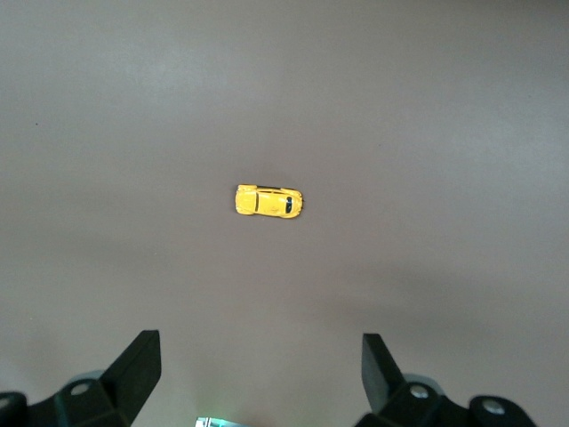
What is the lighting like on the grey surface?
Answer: Soft and dim, with faint glare
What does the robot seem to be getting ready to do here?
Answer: It seems to be lining up to pick up the small yellow toy car.
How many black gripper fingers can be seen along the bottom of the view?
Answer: Two
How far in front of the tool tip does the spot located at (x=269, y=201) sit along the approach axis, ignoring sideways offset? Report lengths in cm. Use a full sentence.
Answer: The remaining forward travel before the fingers are even with the spot located at (x=269, y=201) is 38.2 centimeters.
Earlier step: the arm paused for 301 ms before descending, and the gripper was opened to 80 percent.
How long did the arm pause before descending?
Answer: The arm paused for 301 ms before descending.
